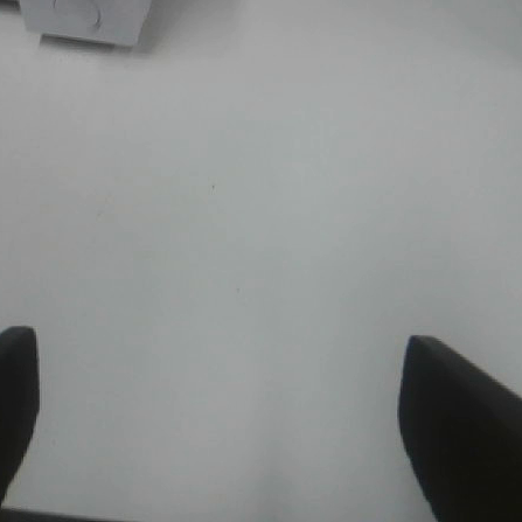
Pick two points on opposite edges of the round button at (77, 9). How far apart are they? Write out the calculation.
True size ≈ 3.5 cm
Edges: (54, 6), (100, 12)
Apparent size = √((100 - 54)² + (12 - 6)²) = 46 px
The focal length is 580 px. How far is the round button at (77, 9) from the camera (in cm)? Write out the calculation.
Depth = focal length × true size / apparent size = 580 × 3.5 / 46 = 44.1 cm
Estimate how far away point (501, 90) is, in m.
0.512
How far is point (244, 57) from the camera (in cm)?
51.2
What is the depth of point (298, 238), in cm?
42.1
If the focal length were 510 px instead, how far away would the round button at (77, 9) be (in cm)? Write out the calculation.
Depth = focal length × true size / apparent size = 510 × 3.5 / 46 = 38.8 cm
